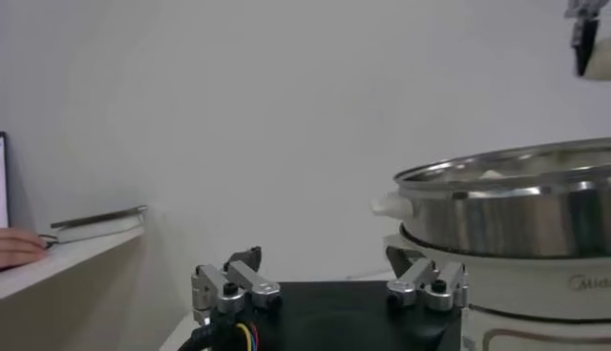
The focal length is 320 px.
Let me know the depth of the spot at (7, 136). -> About 66.4 cm.
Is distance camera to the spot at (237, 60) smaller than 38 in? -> Yes.
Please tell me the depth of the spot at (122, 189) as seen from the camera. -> 67.0 cm or so.
